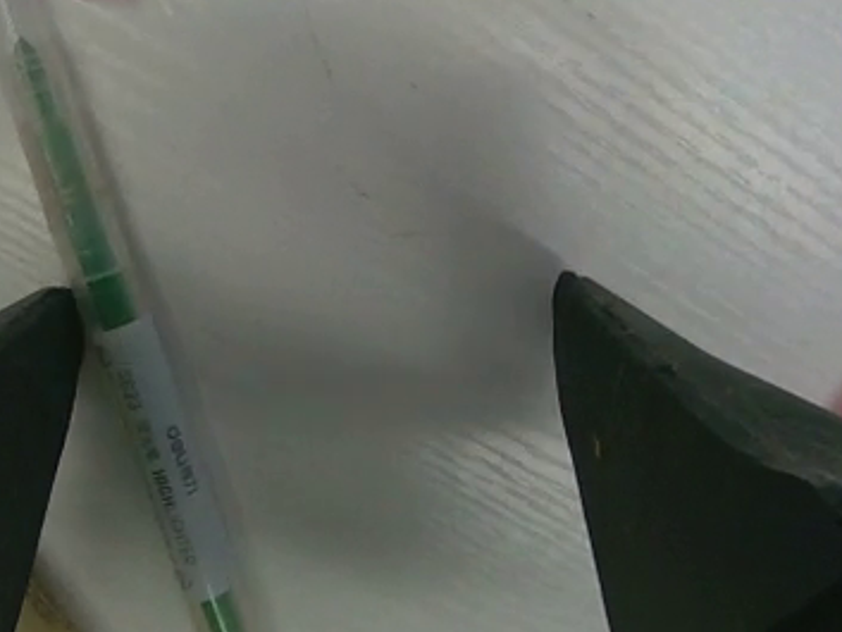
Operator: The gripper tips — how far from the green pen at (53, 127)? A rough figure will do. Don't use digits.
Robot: five centimetres
